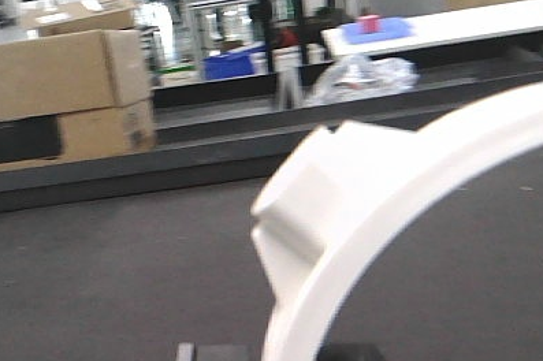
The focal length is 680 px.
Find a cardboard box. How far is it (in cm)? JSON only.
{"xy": [116, 130], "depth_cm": 115.7}
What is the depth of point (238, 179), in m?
1.170
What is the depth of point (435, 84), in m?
1.792
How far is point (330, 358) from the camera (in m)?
0.103
